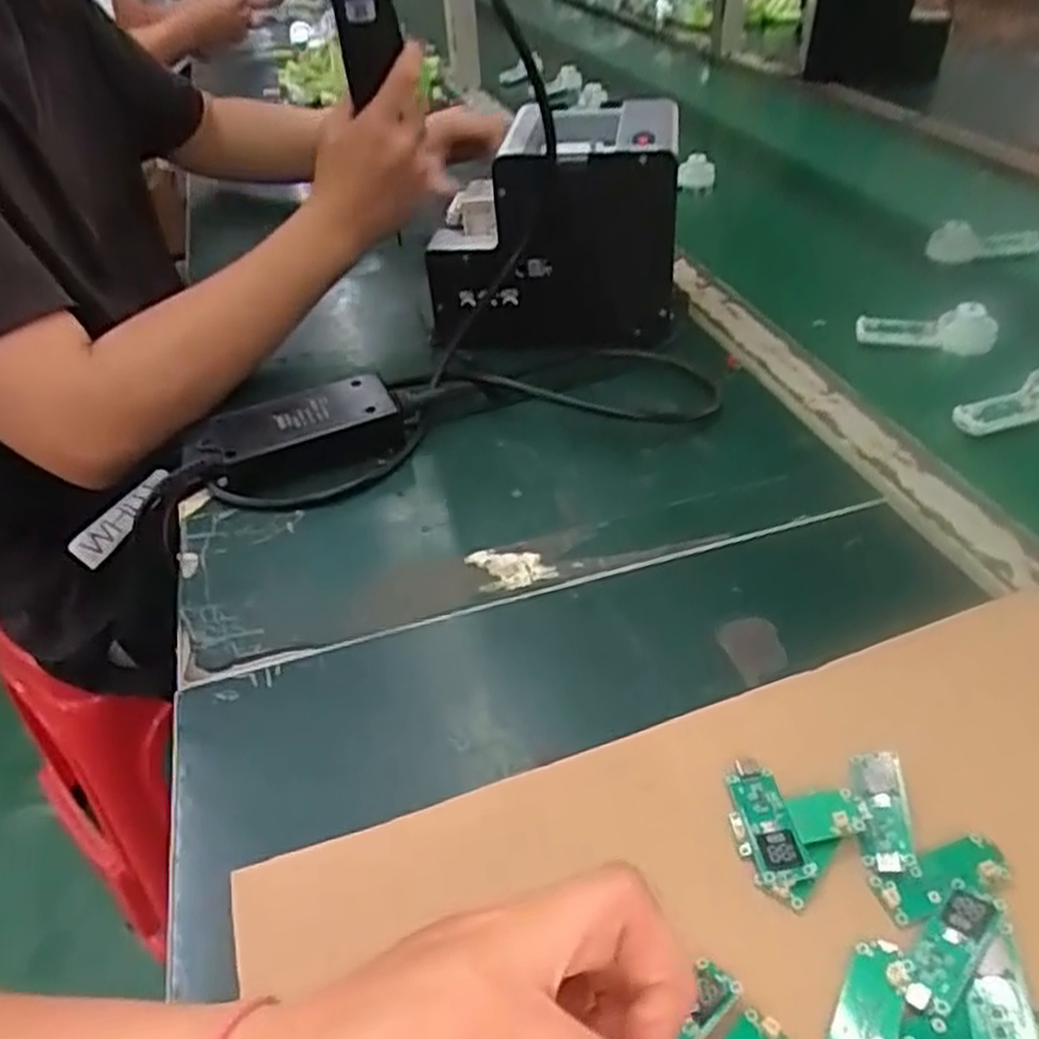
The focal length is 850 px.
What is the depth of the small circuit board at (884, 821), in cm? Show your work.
Edge pixels: (874, 752), (891, 875)
Physical size ≈ 4.8 cm
Apparent size = √((891 − 874)² + (875 − 752)²) = 124 px
Distance from the camera = focal length × physical size ÷ apparent size = 850 × 4.8 ÷ 124 = 32.9 cm
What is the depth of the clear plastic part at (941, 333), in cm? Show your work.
Edge pixels: (855, 329), (998, 329)
Physical size ≈ 10.8 cm
Apparent size = 998 − 855 = 143 px
Distance from the camera = focal length × physical size ÷ apparent size = 850 × 10.8 ÷ 143 = 64.2 cm
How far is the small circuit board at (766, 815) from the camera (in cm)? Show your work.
Edge pixels: (735, 761), (783, 881)
Physical size ≈ 5.1 cm
Apparent size = √((783 − 735)² + (881 − 761)²) = 129 px
Distance from the camera = focal length × physical size ÷ apparent size = 850 × 5.1 ÷ 129 = 33.6 cm
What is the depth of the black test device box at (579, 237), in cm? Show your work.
Edge pixels: (430, 240), (675, 240)
Physical size ≈ 18.6 cm
Apparent size = 675 − 430 = 245 px
Distance from the camera = focal length × physical size ÷ apparent size = 850 × 18.6 ÷ 245 = 64.5 cm
